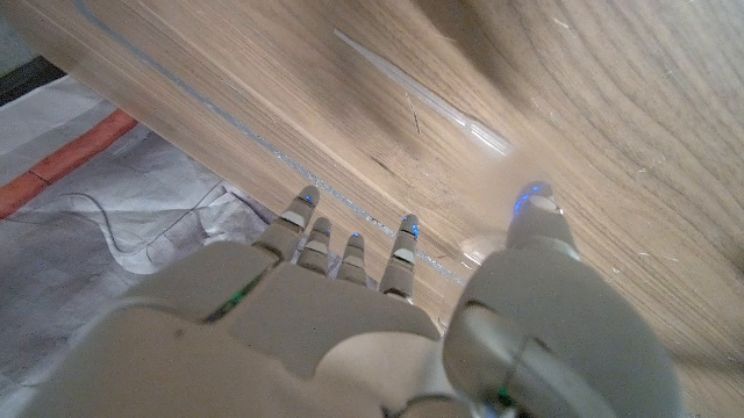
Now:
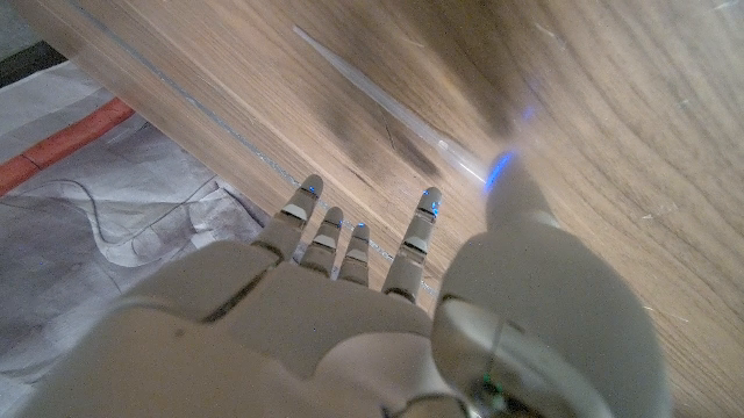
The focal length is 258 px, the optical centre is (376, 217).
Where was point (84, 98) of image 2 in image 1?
[86, 111]
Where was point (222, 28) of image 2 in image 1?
[258, 34]
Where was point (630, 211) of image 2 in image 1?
[628, 167]
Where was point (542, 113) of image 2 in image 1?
[556, 90]
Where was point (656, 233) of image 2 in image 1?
[649, 184]
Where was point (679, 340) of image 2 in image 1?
[670, 280]
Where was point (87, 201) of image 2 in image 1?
[98, 213]
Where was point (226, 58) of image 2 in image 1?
[257, 62]
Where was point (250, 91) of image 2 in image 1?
[278, 91]
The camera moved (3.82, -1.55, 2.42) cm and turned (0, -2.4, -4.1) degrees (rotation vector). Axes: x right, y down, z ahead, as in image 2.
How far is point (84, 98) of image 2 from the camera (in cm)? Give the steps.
Match in image 1: (86, 111)
Lens distortion: small, but non-square pixels can throw off triangulation
Estimated depth ≈ 49.7 cm
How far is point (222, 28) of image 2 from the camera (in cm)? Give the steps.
Match in image 1: (258, 34)
Lens distortion: small, but non-square pixels can throw off triangulation
Estimated depth ≈ 20.0 cm
